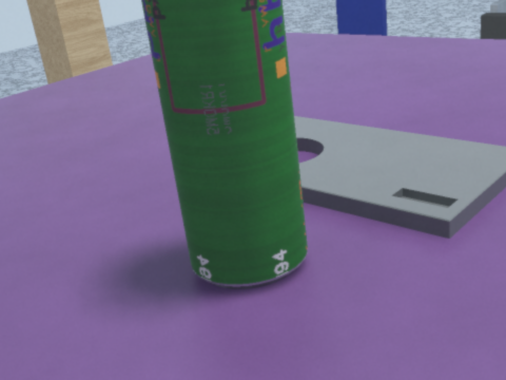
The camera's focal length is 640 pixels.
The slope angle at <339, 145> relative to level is 0 degrees.
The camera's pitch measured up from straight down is 67 degrees.
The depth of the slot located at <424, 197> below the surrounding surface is 5 millimetres.
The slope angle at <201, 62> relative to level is 90 degrees.
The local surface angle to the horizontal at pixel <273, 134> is 90 degrees.
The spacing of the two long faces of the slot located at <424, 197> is 11 millimetres.
